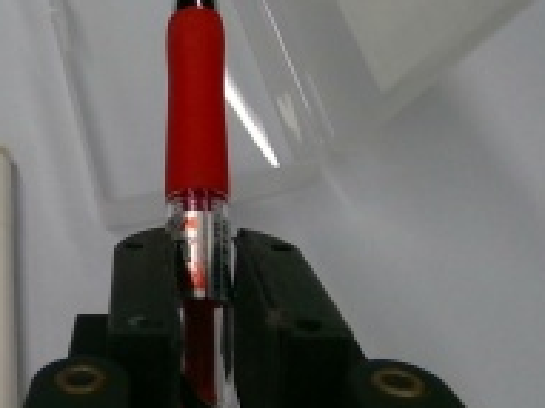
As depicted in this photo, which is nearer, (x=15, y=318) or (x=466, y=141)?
(x=15, y=318)

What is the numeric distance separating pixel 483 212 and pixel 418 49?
0.227ft

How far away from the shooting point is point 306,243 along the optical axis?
0.667 ft

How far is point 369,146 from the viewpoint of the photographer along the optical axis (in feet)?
0.73

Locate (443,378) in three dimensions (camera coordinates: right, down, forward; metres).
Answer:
(0.049, 0.051, 0.194)

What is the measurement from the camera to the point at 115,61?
0.716 feet

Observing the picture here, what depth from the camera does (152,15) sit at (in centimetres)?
23.0

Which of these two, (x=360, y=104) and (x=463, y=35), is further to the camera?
(x=360, y=104)

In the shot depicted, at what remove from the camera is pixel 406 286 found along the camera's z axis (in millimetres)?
204

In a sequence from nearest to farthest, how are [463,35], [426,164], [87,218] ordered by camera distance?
[463,35] → [87,218] → [426,164]

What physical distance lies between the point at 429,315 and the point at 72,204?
0.380 feet

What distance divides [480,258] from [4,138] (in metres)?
0.16

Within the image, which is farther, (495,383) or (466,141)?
(466,141)

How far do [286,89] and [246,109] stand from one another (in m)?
0.02

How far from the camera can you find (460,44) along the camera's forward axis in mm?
166

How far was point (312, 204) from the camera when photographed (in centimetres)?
21.0

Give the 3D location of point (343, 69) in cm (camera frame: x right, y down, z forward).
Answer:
(2.0, -4.0, 19.9)

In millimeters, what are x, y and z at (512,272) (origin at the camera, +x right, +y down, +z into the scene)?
(73, 22, 214)

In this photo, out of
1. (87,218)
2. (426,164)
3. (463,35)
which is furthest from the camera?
(426,164)

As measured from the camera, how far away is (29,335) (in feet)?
0.56

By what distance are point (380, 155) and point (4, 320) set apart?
135 mm

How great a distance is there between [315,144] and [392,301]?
58 mm

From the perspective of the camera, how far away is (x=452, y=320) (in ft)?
0.66
